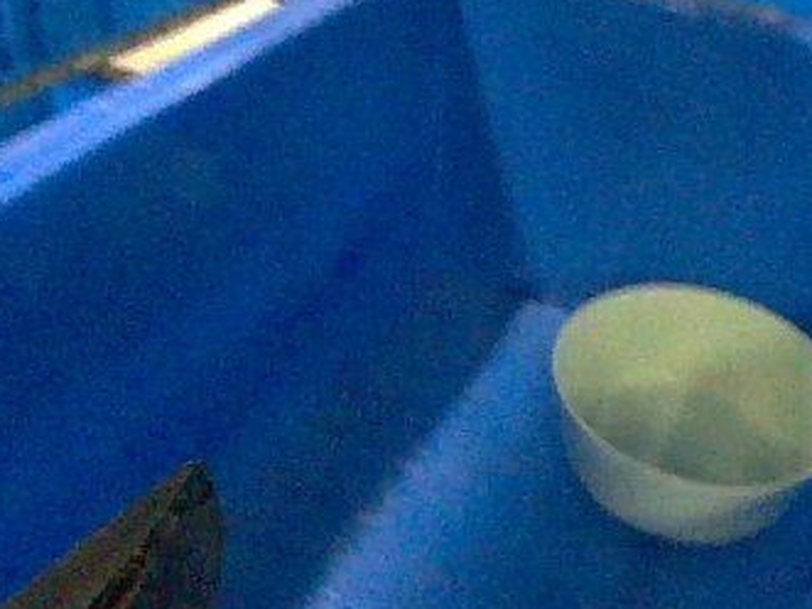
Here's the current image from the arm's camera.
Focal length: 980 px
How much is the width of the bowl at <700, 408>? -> 11.8 cm
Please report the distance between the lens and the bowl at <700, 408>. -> 44.5 cm
